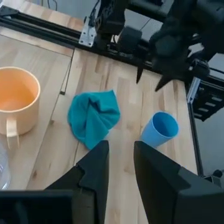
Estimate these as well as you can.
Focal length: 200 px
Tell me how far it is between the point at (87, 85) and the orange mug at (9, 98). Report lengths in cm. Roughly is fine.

33 cm

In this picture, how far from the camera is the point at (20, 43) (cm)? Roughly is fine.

48 cm

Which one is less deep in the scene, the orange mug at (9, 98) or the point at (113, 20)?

The orange mug at (9, 98)

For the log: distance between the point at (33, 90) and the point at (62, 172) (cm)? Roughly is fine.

25 cm

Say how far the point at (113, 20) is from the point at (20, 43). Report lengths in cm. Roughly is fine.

31 cm

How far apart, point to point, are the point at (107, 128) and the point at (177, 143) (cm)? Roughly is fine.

24 cm

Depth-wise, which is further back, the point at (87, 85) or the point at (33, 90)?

The point at (87, 85)

